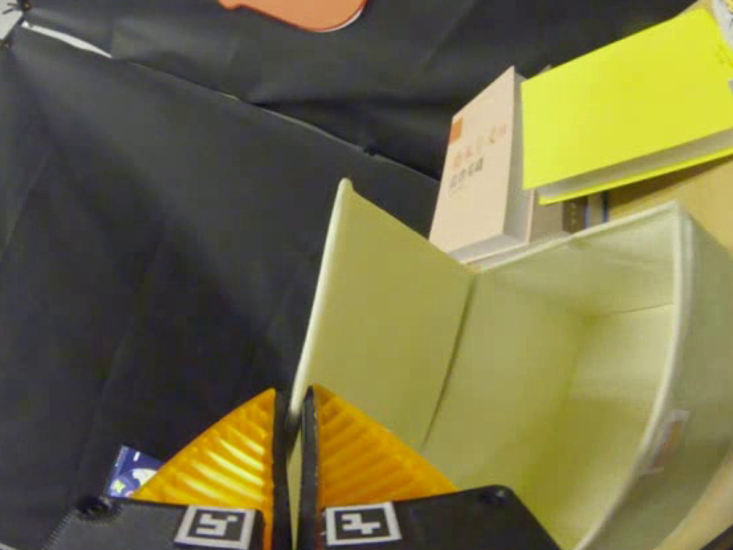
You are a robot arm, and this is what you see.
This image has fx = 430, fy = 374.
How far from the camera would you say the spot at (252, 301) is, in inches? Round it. In this image, the depth of the spot at (252, 301) is roughly 36 in.
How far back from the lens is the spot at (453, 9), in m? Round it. Seen from the camera, the spot at (453, 9) lies at a depth of 0.50 m.
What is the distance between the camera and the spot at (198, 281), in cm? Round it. The range from the camera to the spot at (198, 281) is 89 cm.
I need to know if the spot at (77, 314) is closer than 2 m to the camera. Yes
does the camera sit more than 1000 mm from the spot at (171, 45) No
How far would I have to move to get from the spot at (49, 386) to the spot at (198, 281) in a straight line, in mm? The spot at (49, 386) and the spot at (198, 281) sit about 494 mm from each other.
